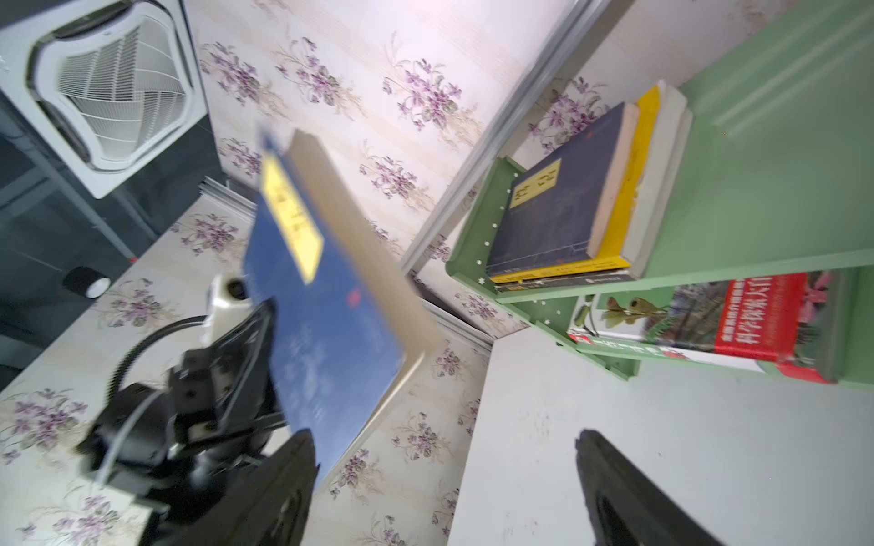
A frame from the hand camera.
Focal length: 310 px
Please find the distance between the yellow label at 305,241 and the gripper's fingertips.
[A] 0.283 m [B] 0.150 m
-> [B]
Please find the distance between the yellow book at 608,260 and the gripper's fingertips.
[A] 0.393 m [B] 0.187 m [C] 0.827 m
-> [B]
